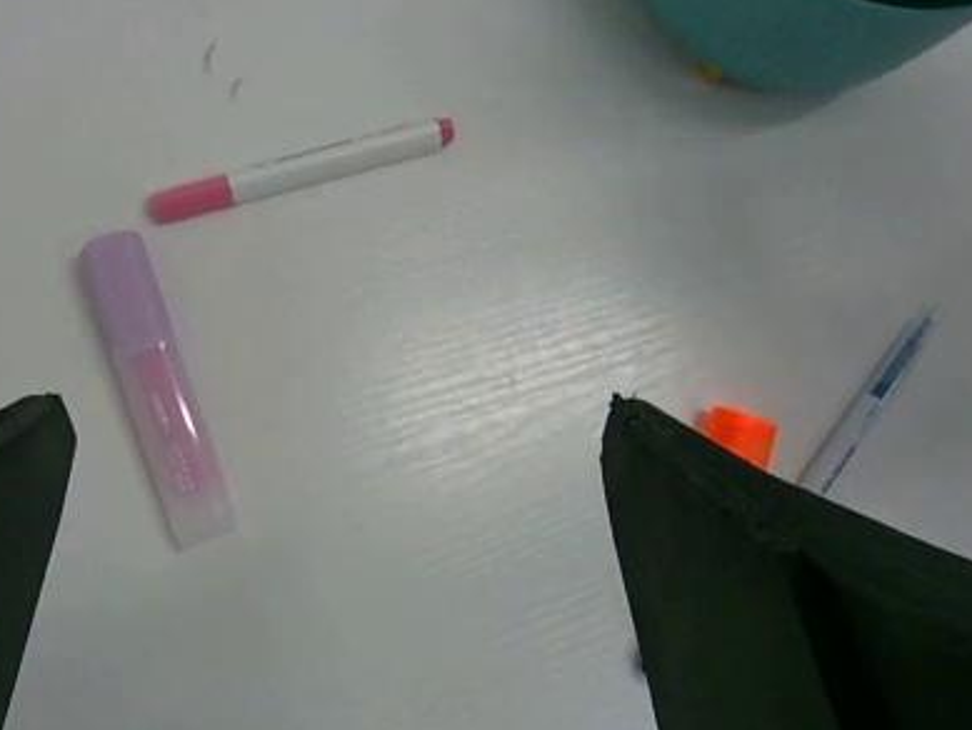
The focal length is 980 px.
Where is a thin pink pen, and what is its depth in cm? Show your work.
Pixel: (301, 171)
Opposite edges: (145, 212), (452, 131)
Size in pixels = √((452 - 145)² + (212 - 131)²) = 318 px
Actual size ≈ 12.6 cm
Depth = focal length × actual size / size in pixels = 980 × 12.6 / 318 = 38.8 cm
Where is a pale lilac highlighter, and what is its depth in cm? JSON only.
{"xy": [158, 391], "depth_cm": 35.9}
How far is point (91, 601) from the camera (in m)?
0.349
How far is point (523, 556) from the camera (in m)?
0.369
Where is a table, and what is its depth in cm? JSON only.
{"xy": [333, 428], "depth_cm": 37.1}
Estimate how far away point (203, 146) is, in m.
0.388
